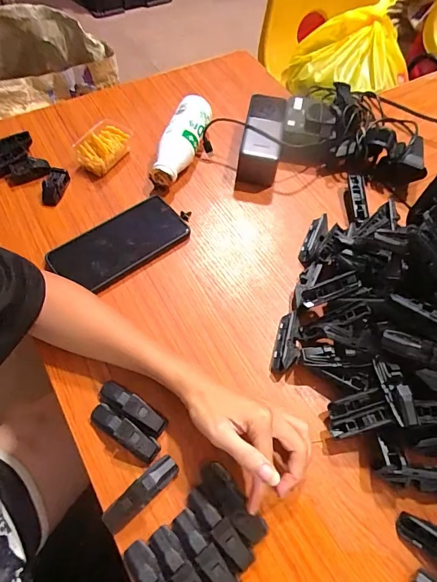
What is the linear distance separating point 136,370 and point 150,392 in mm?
30

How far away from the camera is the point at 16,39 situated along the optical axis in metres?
0.674

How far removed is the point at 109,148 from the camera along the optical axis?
1.762 ft

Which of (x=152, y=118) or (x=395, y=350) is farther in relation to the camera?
(x=152, y=118)

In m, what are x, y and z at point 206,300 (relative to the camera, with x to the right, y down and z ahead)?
(-0.014, 0.011, 0.457)

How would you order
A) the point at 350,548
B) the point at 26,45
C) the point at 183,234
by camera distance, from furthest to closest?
the point at 26,45, the point at 183,234, the point at 350,548

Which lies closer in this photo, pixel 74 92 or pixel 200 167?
pixel 200 167

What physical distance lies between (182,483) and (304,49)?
39.81 inches

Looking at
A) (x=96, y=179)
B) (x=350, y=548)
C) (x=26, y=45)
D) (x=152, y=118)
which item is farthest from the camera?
(x=26, y=45)

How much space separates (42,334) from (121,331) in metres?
0.083

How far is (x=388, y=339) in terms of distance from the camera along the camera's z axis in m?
0.375

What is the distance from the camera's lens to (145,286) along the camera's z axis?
0.462m

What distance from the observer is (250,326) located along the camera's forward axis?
1.448 ft

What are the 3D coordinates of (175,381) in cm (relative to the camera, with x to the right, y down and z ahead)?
(-3.9, 8.4, 36.2)

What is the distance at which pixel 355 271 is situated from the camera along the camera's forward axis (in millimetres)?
441

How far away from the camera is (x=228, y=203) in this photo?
0.529 m

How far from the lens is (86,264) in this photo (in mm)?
456

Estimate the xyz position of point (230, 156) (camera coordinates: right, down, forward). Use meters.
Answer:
(0.018, -0.199, 0.577)

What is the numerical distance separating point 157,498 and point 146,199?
0.353 m

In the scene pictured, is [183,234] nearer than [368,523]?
No

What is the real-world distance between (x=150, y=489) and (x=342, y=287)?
0.282m

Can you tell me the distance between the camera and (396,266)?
428 millimetres

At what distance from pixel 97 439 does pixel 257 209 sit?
343 millimetres
